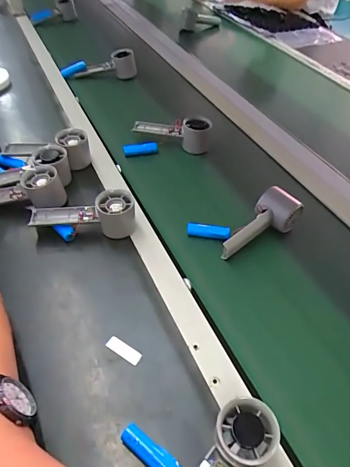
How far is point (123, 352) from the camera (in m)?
0.440
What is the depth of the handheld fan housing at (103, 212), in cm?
56.2
